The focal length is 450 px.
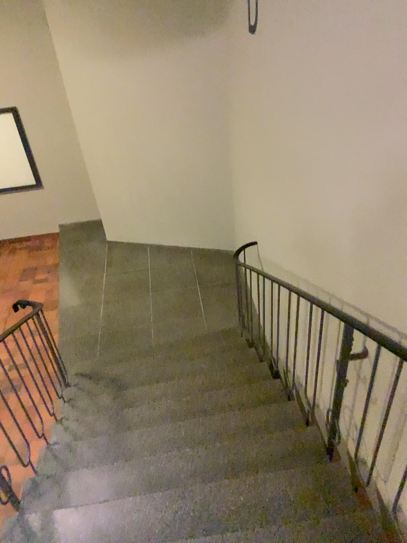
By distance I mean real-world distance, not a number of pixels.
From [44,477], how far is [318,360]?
1.61 m

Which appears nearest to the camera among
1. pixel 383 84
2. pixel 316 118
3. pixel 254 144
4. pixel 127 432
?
pixel 383 84

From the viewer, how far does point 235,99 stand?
412 cm

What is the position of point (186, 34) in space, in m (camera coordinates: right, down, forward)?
(-0.16, -2.29, 4.46)

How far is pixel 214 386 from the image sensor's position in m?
3.34

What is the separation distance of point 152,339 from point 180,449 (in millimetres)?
2188

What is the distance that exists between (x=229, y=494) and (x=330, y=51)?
6.58 feet

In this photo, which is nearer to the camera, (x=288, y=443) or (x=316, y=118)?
(x=316, y=118)

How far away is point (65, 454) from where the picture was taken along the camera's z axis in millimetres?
2643

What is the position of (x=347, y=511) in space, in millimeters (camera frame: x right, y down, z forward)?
(604, 1022, 1875)

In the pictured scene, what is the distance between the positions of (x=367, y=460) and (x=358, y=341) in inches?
22.3

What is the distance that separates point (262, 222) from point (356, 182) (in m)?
1.96

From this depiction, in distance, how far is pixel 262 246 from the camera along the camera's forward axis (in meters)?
3.87

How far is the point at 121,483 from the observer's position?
7.41ft

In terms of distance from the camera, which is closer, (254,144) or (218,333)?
(254,144)

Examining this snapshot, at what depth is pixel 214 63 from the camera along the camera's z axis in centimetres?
455

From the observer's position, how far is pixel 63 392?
144 inches

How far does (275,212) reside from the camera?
10.8 feet

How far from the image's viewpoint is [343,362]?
211 cm

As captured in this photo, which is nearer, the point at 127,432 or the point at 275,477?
the point at 275,477

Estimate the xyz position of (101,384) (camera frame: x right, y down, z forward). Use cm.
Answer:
(-84, 98, 373)

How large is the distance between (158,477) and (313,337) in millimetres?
1106

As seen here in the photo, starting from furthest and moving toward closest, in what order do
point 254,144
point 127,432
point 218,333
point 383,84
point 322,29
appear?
point 218,333 > point 254,144 > point 127,432 > point 322,29 > point 383,84
